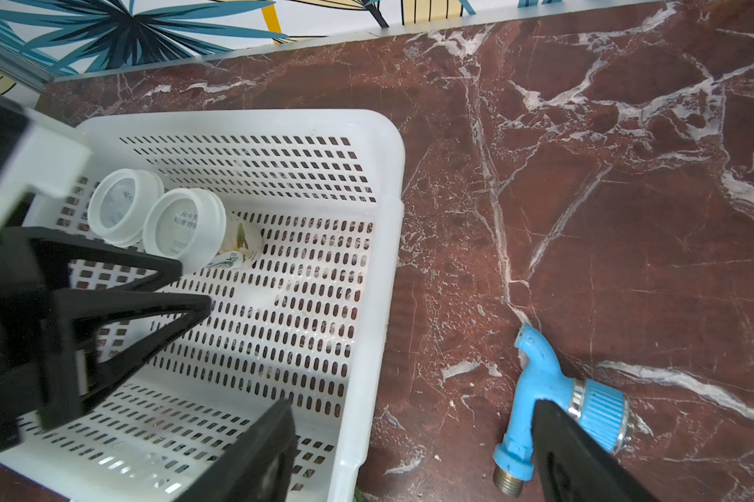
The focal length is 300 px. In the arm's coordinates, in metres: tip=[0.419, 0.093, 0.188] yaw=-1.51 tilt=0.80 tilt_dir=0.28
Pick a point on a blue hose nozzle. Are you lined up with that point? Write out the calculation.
Blue hose nozzle: at (541, 384)
Spot straight below the gripper: (457, 375)
Error right in the image ≈ 0.063 m
Error up in the image ≈ -0.003 m
Image right, in the arm's axes = (cos(yaw), sin(yaw)) = (cos(-1.51), sin(-1.51)) = (0.061, -0.998)
Image up, in the arm's axes = (-sin(yaw), cos(yaw)) = (0.998, 0.061)
Move = error right * image right + error up * image up = 0.063 * (0.061, -0.998) + (-0.003) * (0.998, 0.061) = (0.001, -0.063) m
Target = tip + move = (0.419, 0.093) + (0.001, -0.063) = (0.420, 0.030) m
Length of the move = sqrt(0.001^2 + (-0.063)^2) = 0.063 m
Lined up (within 0.02 m)? 0.063 >= 0.02, so no
